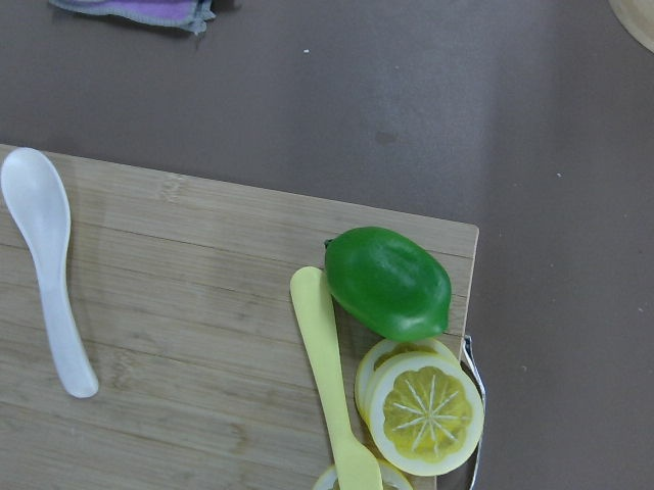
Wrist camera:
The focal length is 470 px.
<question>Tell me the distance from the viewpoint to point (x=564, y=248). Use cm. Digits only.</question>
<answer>28.4</answer>
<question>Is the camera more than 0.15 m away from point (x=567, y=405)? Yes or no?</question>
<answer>Yes</answer>
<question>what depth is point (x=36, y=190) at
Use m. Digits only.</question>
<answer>0.280</answer>
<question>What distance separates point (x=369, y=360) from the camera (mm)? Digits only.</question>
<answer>256</answer>
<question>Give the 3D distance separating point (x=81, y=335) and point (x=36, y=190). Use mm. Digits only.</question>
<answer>90</answer>
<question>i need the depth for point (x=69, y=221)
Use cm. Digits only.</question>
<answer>28.0</answer>
